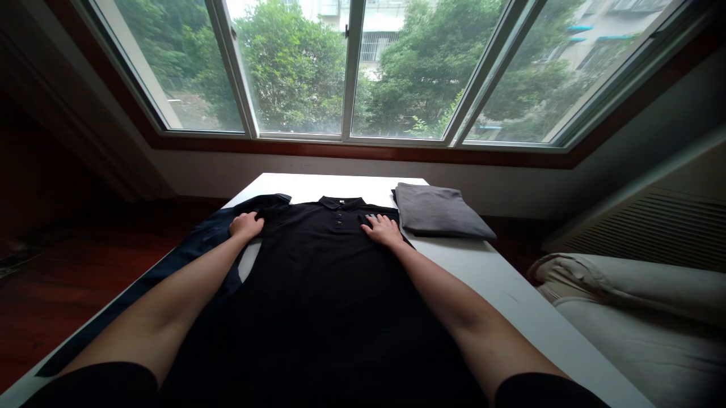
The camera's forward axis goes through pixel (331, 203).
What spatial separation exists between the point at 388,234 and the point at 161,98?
2.104 metres

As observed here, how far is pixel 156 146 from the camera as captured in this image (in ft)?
4.868

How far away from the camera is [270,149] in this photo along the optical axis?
154.7cm

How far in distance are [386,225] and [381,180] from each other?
1.580 feet

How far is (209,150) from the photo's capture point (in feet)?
4.909

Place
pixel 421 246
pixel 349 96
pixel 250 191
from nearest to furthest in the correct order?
pixel 421 246
pixel 250 191
pixel 349 96

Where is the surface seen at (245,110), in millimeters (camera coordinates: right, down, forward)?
(-571, -820, 1178)

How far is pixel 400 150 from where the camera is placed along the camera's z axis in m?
1.431

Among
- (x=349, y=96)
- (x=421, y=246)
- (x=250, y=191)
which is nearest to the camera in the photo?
(x=421, y=246)

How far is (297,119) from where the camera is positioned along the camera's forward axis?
5.064 metres

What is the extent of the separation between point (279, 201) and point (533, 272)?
64.54 inches

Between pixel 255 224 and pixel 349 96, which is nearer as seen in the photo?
pixel 255 224

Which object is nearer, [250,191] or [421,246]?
[421,246]

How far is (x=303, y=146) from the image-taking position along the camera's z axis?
150.5cm

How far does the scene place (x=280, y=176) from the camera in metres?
0.972

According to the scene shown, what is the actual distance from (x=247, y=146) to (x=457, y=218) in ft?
5.221

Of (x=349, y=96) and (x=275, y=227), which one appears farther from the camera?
(x=349, y=96)

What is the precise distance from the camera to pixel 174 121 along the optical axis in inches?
61.01

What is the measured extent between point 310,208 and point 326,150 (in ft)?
3.475

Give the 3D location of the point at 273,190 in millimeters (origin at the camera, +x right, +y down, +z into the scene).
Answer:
(-264, -78, 812)

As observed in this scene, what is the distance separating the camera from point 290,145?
4.863ft

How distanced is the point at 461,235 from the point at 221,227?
2.471 feet

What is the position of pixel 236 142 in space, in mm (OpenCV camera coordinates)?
(-778, -651, 1443)
